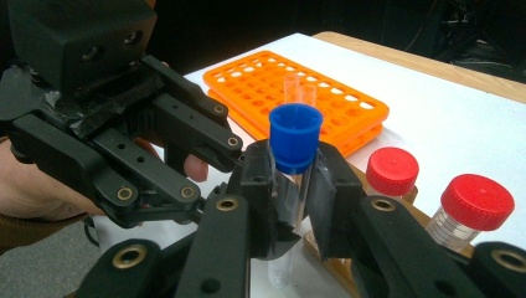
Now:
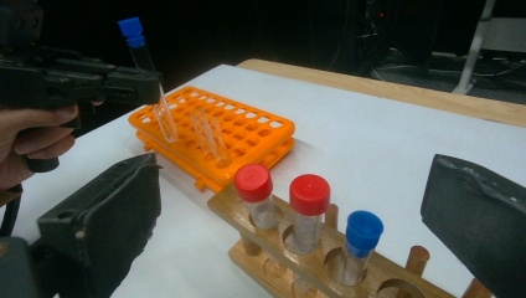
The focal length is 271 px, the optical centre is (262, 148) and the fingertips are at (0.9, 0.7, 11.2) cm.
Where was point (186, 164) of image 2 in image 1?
[260, 132]
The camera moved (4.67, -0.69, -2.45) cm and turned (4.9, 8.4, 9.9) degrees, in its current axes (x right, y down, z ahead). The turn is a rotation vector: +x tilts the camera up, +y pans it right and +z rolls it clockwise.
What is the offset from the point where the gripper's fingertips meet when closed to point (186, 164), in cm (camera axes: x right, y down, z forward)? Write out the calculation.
In image 1: (260, 132)
Lens distortion: small
With the camera's turn undone = (260, 132) rotated by (-4.9, -8.4, -9.9) degrees = (219, 159)
Parallax in x = 219 - 186 = 33 px
Pixels from centre = 219 - 262 = -43 px
Depth = (focal length · move right - pixels from centre · move ahead) / parallax = (271 · 4.67 - (-43) · (-2.45)) / 33 = (1265.57 - 105.35) / 33 = 1160.22 / 33 = 35.2 cm
Right of the camera = (x - centre x) · depth / focal length = (186 - 262) · 35.2 / 271 = -9.9 cm
Down from the camera = (y - centre y) · depth / focal length = (164 - 148) · 35.2 / 271 = 2.1 cm
Offset = (right, down, depth) - fingertips = (-9.9, 2.1, 35.2) - (0.9, 0.7, 11.2) = (-10.8, 1.4, 24.0) cm
Would the fingertips close on that exact spot? no
